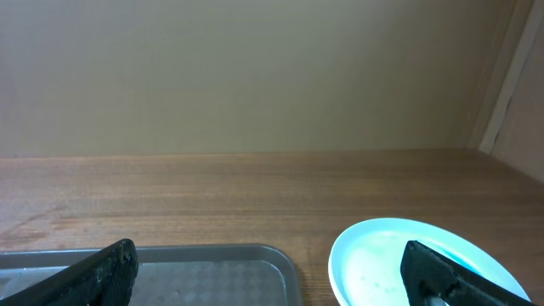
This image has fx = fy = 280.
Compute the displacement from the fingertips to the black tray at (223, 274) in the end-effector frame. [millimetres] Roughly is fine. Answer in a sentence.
Travel 54 mm to the left, 191 mm down and 158 mm forward.
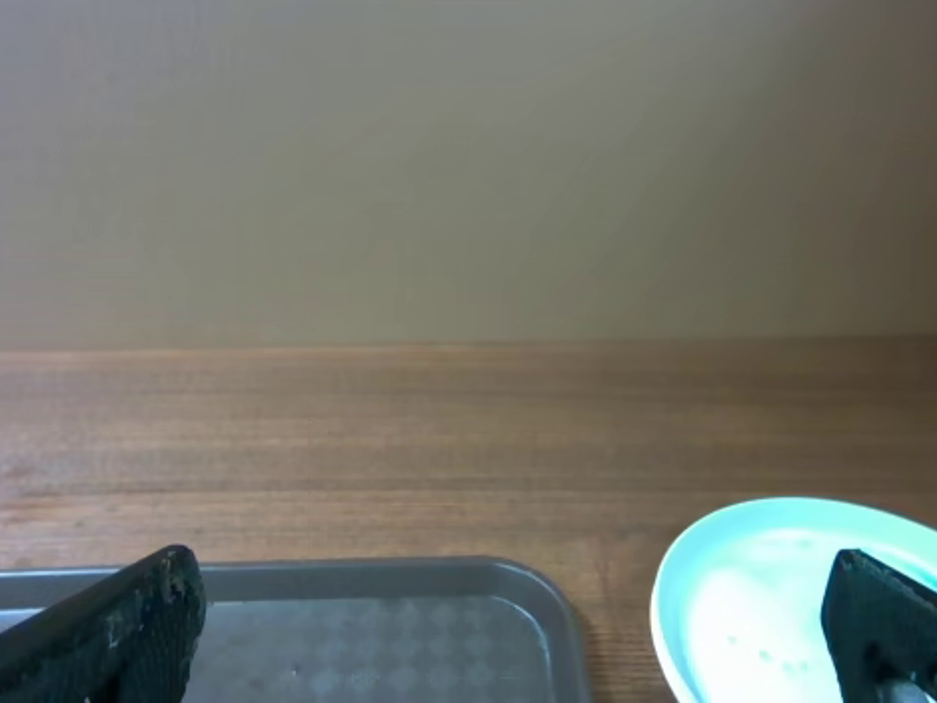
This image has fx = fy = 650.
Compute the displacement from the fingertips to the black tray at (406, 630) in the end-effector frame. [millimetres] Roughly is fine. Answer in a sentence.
Travel 54 mm to the left, 191 mm down and 158 mm forward.
